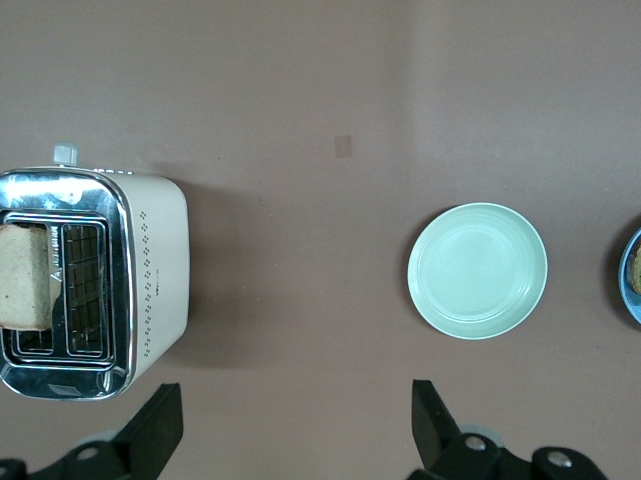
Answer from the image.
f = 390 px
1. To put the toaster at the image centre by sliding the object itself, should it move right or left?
right
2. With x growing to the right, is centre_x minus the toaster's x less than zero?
no
